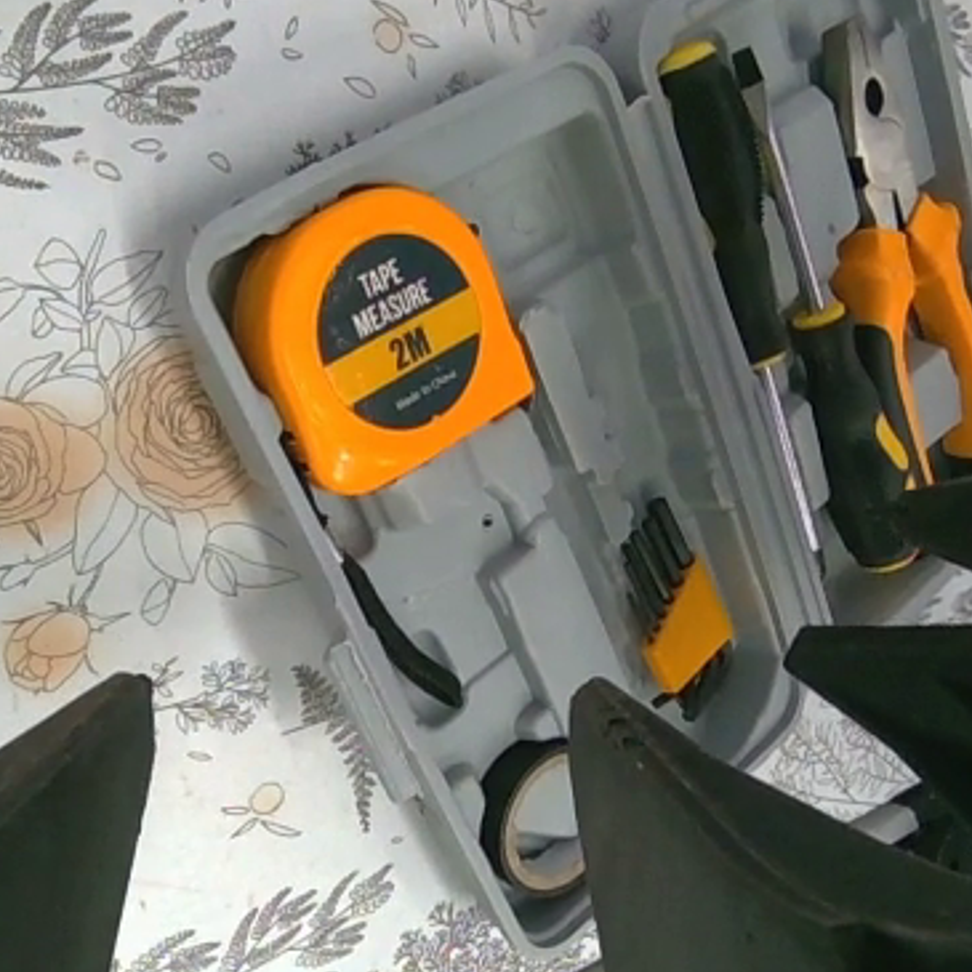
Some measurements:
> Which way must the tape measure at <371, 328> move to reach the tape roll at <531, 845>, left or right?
Right
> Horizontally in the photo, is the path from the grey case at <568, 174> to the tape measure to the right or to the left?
Left
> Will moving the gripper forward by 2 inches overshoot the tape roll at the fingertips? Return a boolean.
True
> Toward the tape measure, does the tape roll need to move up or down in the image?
Up
